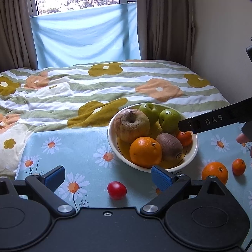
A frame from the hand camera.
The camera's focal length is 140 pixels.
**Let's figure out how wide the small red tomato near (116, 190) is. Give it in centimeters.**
It measures about 3.0 cm.

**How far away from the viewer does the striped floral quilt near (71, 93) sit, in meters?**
Roughly 0.862 m from the viewpoint.

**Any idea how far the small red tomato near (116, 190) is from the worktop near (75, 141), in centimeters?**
That's roughly 16.1 cm.

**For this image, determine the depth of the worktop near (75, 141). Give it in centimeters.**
It's 33.5 cm away.

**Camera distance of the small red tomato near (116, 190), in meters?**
About 0.224 m from the camera.

